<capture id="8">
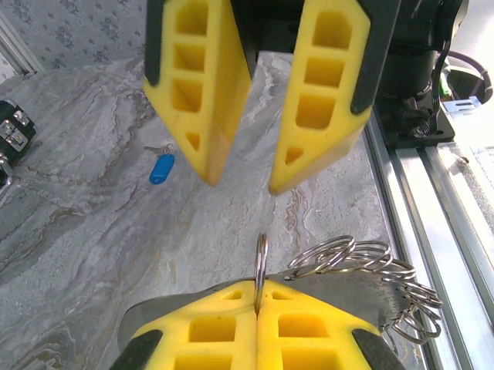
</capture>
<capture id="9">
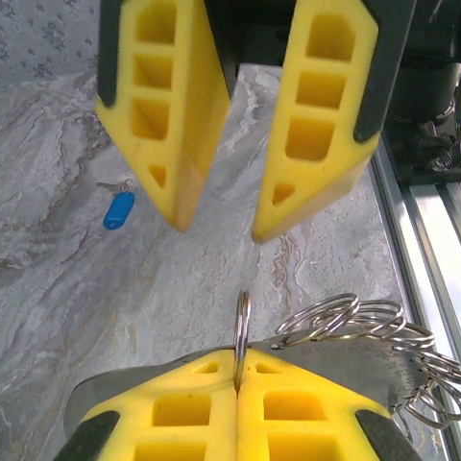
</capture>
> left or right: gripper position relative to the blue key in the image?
right
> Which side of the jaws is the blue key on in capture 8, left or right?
left
